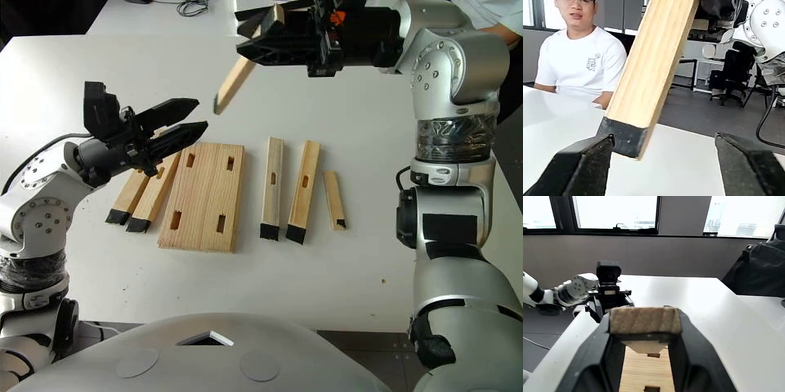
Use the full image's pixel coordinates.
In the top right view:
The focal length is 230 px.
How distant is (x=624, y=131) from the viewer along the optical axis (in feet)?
0.49

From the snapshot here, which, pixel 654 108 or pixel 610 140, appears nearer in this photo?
pixel 610 140

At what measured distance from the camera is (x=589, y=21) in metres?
1.05

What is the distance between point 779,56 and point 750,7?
0.07 meters

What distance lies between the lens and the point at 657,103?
0.500ft

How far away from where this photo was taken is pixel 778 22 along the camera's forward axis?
27.1cm

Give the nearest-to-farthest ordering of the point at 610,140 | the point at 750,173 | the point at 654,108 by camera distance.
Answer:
the point at 750,173 → the point at 610,140 → the point at 654,108

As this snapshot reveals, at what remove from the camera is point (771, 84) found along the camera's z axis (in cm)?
31.1

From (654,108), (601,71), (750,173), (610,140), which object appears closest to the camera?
(750,173)

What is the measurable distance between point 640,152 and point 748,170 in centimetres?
8.8

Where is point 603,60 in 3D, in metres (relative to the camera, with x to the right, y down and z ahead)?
(-0.228, -0.165, 1.066)

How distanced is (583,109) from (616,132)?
748 mm

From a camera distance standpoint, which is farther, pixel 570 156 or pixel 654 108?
pixel 654 108

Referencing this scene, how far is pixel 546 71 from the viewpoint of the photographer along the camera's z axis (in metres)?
1.10

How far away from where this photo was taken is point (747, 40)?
0.29 m

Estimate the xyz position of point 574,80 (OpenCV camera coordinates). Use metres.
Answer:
(-0.362, -0.077, 1.078)

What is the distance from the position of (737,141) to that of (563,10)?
1086 millimetres

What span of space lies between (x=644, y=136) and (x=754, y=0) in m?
0.23

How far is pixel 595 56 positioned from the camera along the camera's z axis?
1058 mm

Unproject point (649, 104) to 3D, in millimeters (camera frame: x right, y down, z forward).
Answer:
(-3, 4, 152)

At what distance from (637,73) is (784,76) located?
216 millimetres

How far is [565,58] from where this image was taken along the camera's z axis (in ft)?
3.52
